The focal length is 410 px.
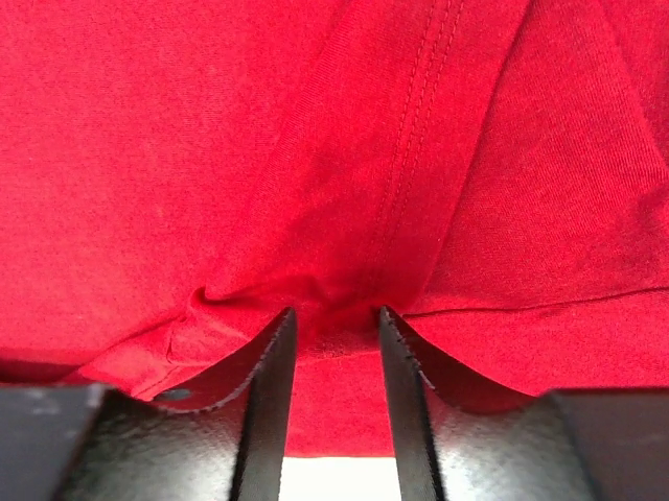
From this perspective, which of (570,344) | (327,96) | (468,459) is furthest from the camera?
(570,344)

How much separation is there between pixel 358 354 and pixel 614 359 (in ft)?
0.311

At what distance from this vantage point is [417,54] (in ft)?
0.387

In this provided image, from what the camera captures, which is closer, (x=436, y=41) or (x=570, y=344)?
(x=436, y=41)

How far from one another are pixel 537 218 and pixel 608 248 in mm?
25

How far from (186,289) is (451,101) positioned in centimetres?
13.4

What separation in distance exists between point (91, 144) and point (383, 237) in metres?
0.119

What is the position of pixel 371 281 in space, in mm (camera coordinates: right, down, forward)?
(11, 9, 157)

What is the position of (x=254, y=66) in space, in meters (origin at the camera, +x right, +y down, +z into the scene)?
(-0.028, -0.061, 0.131)

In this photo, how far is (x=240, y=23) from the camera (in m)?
0.125

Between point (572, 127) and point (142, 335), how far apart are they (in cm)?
20.2

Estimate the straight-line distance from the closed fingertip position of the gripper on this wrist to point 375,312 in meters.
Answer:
0.019

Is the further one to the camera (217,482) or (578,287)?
(578,287)

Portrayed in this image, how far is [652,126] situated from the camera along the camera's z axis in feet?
0.376

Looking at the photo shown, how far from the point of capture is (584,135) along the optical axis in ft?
0.388

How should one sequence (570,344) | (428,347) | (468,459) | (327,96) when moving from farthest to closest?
1. (570,344)
2. (327,96)
3. (428,347)
4. (468,459)

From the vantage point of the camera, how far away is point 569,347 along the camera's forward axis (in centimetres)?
14.8

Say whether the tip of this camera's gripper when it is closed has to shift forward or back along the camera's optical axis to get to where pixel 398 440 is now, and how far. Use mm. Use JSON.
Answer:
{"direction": "back", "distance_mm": 46}

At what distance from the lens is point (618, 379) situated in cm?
14.9

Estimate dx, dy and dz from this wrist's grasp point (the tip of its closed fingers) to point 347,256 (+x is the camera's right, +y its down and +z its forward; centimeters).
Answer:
(0.3, -1.8, 0.6)

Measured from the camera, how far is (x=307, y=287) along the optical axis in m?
0.166

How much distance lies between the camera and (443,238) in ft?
0.468

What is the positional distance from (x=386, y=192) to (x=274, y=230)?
4.4cm

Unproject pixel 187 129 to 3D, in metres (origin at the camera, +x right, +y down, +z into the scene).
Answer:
(-0.056, -0.046, 0.148)

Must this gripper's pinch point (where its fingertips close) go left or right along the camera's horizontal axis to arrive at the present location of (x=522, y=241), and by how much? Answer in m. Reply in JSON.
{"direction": "right", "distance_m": 0.061}

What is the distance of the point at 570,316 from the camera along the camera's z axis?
0.143 m
